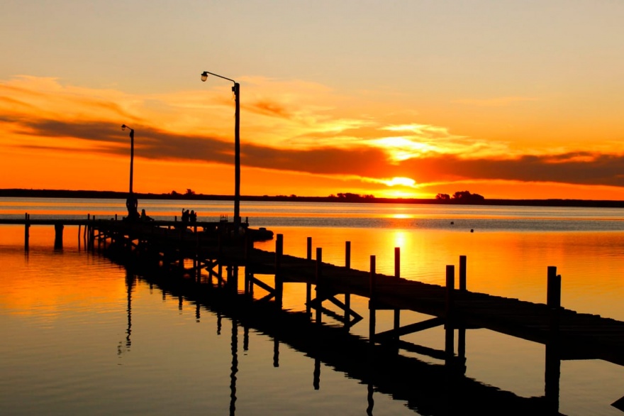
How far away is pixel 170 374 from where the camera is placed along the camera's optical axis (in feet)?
61.2

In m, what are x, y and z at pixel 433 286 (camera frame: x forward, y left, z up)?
(24.14, -3.75, -2.42)

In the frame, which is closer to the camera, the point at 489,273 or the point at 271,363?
the point at 271,363

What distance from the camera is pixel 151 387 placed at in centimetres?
1734

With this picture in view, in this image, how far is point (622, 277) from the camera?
44.2 metres

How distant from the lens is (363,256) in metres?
58.3

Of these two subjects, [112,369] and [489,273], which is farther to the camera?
[489,273]

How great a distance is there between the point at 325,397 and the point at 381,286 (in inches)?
293

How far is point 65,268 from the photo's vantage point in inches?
1750

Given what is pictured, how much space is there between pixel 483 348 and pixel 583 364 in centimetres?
286

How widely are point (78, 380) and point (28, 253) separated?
42.2 m

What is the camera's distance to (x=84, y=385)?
17.5 m

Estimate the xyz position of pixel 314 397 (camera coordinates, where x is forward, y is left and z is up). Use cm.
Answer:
(1706, -5, -412)

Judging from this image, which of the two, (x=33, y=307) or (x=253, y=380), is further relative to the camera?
(x=33, y=307)

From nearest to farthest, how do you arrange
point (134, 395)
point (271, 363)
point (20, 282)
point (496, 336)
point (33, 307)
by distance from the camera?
1. point (134, 395)
2. point (271, 363)
3. point (496, 336)
4. point (33, 307)
5. point (20, 282)

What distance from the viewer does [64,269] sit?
4400cm

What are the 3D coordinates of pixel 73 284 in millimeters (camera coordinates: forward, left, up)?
(36625, 11160, -3565)

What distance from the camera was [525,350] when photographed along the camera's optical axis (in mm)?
22656

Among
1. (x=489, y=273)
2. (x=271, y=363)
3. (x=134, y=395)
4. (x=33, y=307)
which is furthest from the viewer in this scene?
(x=489, y=273)

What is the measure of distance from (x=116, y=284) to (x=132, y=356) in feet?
57.1

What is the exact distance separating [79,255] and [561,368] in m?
41.5

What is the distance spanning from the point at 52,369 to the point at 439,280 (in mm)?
25618

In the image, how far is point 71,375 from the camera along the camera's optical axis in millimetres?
18328
